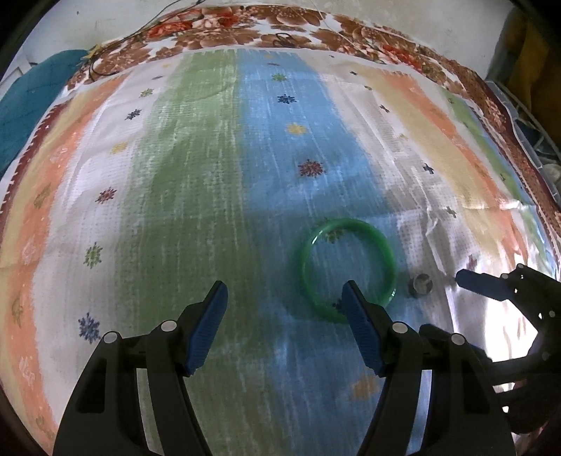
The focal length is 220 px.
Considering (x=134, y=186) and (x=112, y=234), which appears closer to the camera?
(x=112, y=234)

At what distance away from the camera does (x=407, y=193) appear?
0.176 m

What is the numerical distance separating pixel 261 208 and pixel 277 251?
3.5cm

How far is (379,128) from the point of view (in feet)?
0.721

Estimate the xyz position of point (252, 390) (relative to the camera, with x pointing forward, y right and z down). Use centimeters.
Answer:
(10.2, -1.9, 9.5)

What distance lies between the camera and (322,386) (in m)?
0.108

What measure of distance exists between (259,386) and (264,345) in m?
0.027

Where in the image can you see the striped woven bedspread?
(217,182)

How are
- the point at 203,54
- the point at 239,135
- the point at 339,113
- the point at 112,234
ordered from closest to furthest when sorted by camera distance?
the point at 112,234 < the point at 239,135 < the point at 339,113 < the point at 203,54

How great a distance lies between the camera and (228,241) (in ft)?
0.468

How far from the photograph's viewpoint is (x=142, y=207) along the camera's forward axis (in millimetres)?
144

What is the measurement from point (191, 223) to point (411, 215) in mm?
180

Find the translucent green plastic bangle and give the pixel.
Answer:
[348,270]

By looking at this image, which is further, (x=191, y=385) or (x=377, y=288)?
(x=377, y=288)

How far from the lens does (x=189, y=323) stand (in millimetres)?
76

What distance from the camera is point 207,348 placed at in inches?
3.11

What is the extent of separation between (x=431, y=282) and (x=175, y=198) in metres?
0.213

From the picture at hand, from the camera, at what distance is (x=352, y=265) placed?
0.475ft

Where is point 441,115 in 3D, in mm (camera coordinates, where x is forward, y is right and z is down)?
(308, 322, -238)
